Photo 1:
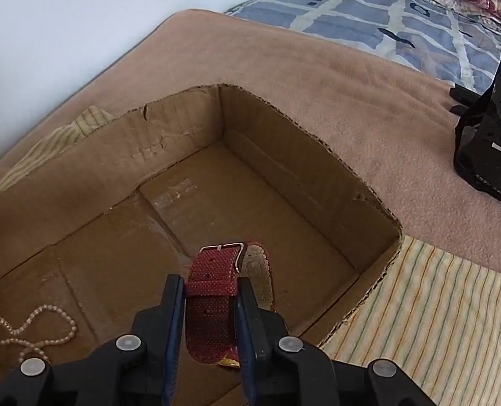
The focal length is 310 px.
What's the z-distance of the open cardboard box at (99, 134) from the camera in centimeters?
Approx. 18.3 cm.
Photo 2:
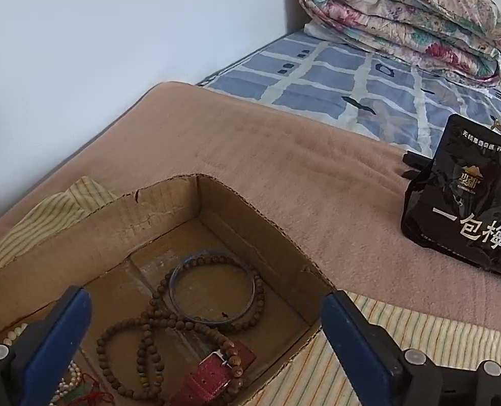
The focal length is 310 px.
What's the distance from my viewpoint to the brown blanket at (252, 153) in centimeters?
Approx. 40.5 cm.
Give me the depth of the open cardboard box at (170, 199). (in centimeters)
Approx. 27.1 cm.
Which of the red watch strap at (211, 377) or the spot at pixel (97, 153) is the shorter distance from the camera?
The red watch strap at (211, 377).
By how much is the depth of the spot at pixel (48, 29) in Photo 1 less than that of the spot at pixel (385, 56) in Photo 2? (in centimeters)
59.9 cm.
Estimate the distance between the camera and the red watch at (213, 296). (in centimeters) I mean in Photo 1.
Approx. 10.7 cm.
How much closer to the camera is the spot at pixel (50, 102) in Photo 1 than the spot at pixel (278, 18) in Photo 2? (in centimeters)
55.3 cm.
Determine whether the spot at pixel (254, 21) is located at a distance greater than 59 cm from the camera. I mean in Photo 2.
Yes.
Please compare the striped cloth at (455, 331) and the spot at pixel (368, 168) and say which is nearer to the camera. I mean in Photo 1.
The striped cloth at (455, 331).
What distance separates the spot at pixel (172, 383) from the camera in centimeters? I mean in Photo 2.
Approx. 19.6 cm.
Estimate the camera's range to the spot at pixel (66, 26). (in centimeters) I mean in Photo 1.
Approx. 28.2 cm.
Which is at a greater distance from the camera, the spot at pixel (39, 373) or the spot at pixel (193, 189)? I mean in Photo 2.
The spot at pixel (193, 189).
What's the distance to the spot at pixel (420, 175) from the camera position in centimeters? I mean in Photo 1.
Approx. 25.5 cm.
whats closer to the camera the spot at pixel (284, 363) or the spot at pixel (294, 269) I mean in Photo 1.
The spot at pixel (284, 363).
